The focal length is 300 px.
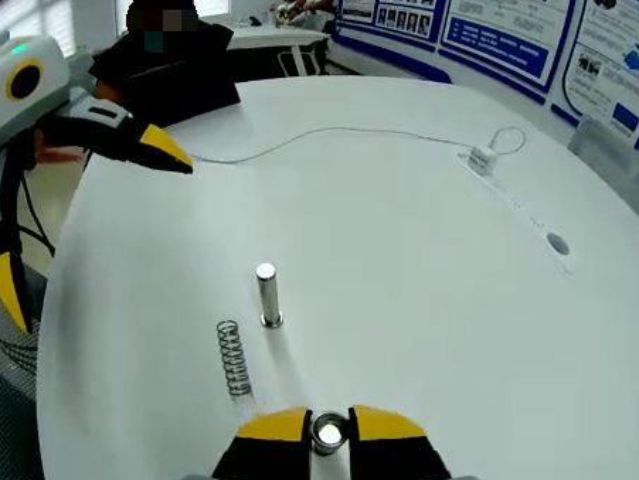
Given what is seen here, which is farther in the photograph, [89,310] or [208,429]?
[89,310]

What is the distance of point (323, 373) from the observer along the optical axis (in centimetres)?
18.6

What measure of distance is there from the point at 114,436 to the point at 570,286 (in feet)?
1.52

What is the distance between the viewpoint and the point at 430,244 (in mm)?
283

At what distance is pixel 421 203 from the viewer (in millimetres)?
331

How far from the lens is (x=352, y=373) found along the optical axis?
187mm

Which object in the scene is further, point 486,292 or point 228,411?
point 486,292

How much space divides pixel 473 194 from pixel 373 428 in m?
0.36

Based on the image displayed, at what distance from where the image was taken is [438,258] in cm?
27.1

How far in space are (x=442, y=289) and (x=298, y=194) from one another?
7.09 inches

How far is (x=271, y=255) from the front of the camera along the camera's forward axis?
0.852ft

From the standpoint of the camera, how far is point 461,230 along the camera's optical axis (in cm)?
30.4

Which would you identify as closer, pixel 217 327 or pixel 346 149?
pixel 217 327

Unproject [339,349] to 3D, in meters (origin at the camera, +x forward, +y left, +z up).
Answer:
(0.200, -0.014, -0.077)

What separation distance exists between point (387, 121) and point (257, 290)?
1.374ft

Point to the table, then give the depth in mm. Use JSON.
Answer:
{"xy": [384, 258], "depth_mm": 265}

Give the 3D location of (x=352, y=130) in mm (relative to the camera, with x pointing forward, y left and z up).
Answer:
(461, -51, 178)

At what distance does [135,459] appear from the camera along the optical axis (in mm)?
126

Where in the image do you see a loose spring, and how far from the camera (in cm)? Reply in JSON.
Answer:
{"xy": [231, 356], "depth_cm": 18.2}
